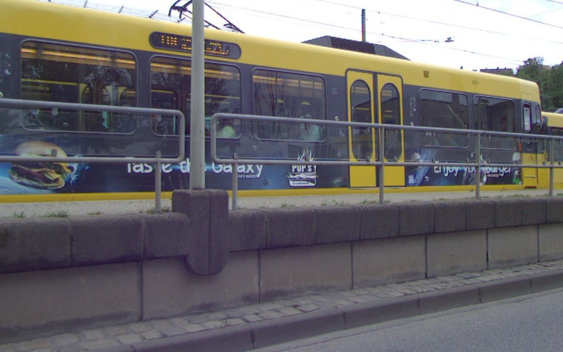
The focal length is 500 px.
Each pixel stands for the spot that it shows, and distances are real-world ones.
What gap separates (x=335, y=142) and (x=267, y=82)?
2245mm

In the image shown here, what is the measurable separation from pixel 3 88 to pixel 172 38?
2.39 metres

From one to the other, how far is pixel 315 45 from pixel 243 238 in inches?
191

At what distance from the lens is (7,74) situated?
569cm

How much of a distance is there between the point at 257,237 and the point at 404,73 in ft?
20.4

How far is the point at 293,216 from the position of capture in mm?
4921

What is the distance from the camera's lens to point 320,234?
513 centimetres

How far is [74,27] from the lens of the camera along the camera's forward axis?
621 centimetres

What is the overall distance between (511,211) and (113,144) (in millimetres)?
5422

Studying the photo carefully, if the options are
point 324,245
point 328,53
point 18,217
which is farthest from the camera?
point 328,53

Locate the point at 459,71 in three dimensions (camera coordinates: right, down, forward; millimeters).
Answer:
(3709, -2098, 10748)

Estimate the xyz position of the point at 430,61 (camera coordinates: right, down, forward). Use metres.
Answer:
(3.00, -2.23, 10.36)

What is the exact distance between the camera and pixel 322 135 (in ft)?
28.1

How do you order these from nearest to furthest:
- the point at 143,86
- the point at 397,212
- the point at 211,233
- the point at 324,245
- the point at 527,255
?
the point at 211,233
the point at 324,245
the point at 397,212
the point at 143,86
the point at 527,255

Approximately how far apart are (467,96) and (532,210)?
4.04 m

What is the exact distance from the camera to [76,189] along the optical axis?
6.19 metres

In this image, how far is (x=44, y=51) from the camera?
25.4 ft

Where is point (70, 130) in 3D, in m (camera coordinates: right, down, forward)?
(-2.70, -0.56, 6.13)

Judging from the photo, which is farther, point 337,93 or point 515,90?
point 515,90

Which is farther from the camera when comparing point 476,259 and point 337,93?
point 337,93

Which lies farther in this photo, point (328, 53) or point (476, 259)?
point (328, 53)

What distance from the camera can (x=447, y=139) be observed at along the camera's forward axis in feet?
35.3

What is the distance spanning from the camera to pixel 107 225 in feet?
12.7
